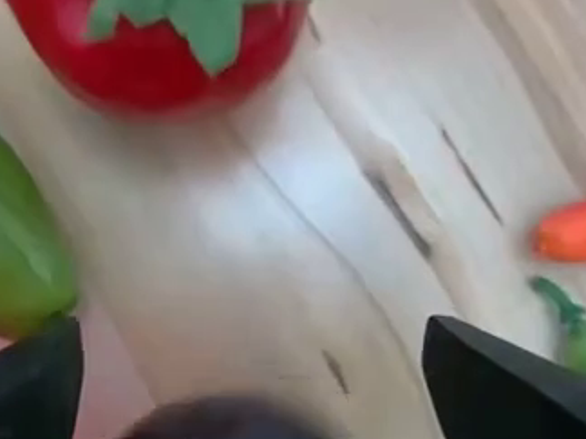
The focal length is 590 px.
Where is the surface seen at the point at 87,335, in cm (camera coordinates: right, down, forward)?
(-5.4, 3.0, 14.7)

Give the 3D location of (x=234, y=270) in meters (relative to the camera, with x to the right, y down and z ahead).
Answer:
(-0.016, 0.013, 0.153)

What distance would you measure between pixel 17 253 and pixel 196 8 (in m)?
0.064

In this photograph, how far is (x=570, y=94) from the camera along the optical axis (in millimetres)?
168

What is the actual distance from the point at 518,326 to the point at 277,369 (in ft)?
0.204

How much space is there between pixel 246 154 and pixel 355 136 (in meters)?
0.029

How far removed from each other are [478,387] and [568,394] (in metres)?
0.015

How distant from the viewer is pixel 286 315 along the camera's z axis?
15.3 centimetres

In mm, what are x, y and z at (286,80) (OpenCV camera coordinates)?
(-2, -37, 162)

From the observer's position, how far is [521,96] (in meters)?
0.167

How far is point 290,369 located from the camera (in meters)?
0.151

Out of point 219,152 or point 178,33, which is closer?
point 178,33

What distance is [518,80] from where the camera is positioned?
168 millimetres

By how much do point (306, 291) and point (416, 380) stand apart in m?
0.036

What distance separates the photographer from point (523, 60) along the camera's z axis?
0.168m

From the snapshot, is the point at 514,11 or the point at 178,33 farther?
the point at 514,11

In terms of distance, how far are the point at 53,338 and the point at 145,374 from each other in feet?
0.206

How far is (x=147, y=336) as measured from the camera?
0.488 ft

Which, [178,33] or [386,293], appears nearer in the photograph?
[178,33]

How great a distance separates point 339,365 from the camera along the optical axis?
0.153 m

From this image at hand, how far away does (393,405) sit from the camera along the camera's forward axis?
0.153 meters
